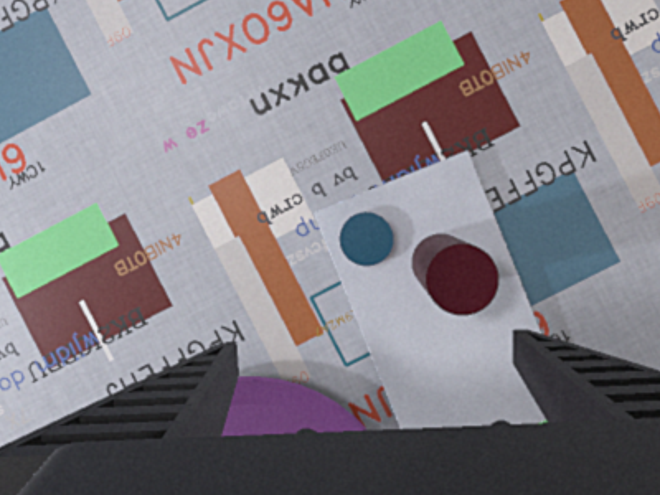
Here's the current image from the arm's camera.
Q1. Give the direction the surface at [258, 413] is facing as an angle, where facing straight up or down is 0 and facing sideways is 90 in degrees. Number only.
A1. 1

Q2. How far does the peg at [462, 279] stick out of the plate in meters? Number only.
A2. 0.053

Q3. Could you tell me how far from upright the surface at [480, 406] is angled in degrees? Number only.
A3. 90

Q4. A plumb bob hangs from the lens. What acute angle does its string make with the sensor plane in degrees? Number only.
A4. 84

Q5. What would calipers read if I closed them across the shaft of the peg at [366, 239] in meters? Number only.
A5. 0.027

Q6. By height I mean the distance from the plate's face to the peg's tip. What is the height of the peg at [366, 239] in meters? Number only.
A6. 0.006

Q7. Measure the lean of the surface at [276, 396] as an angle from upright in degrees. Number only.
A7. 62

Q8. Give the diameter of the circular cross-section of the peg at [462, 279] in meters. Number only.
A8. 0.030

